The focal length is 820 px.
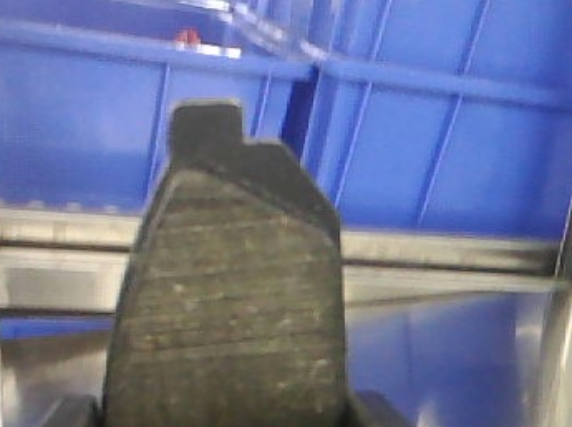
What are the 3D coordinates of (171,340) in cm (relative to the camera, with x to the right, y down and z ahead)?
(-1.5, 1.7, 10.5)

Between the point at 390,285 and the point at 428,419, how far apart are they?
20.6 centimetres

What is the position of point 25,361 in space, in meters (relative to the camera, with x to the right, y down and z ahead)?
(-0.206, 0.118, 0.632)

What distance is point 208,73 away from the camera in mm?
779

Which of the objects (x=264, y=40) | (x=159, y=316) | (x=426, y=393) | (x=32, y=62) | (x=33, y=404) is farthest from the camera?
(x=264, y=40)

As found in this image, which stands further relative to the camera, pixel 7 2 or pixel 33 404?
pixel 7 2

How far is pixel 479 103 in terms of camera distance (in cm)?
84.7

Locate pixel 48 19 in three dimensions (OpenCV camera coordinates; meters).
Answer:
(-0.294, -0.242, 1.008)

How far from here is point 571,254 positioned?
2.829ft

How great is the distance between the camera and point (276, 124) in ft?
2.71

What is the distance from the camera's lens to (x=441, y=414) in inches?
24.25

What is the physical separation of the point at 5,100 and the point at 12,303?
194mm

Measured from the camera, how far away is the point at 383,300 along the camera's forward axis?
0.79 m

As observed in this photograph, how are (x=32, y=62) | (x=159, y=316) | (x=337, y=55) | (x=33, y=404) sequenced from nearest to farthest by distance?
(x=159, y=316) → (x=33, y=404) → (x=32, y=62) → (x=337, y=55)

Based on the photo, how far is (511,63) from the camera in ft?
2.78

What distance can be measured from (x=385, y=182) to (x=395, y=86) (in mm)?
100

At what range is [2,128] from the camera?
2.426ft

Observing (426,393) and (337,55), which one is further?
(337,55)

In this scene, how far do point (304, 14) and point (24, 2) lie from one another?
1.185ft

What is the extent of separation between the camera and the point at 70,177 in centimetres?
78.1

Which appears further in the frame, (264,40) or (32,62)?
(264,40)

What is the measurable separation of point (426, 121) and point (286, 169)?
743mm

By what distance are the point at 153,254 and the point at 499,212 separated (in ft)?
2.77
